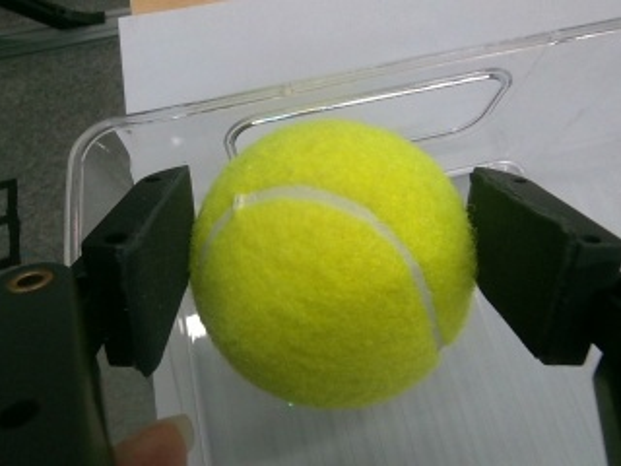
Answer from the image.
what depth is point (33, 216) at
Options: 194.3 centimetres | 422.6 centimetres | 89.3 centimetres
89.3 centimetres
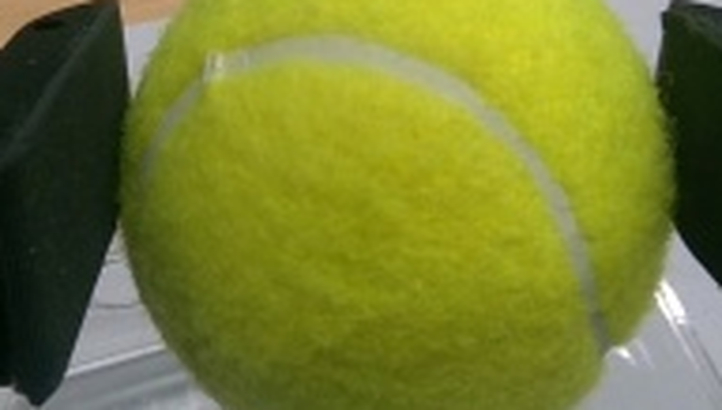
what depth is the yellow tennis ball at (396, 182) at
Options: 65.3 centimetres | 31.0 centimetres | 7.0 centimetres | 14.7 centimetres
7.0 centimetres
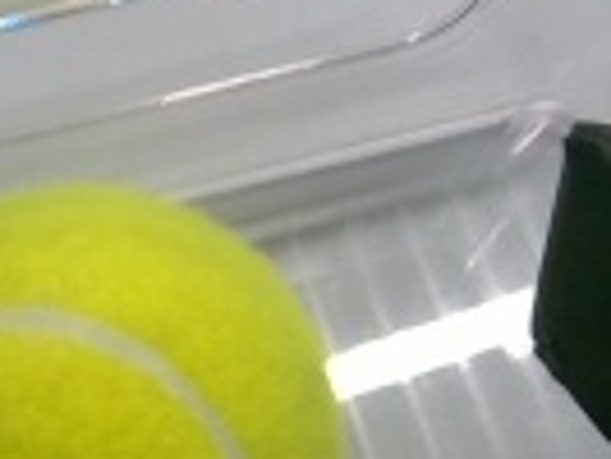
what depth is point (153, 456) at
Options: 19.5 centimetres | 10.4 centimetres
10.4 centimetres
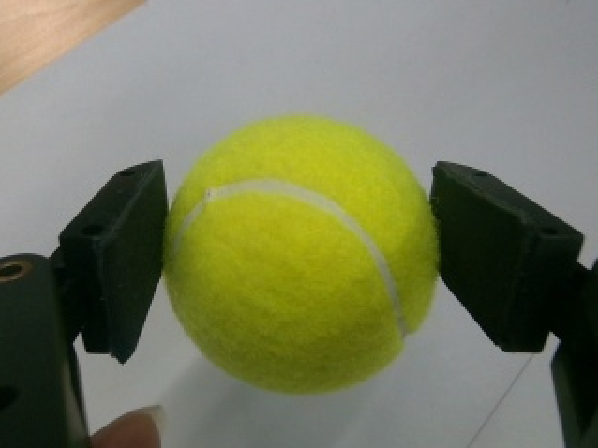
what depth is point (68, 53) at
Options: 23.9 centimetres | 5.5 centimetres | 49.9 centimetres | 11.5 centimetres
23.9 centimetres
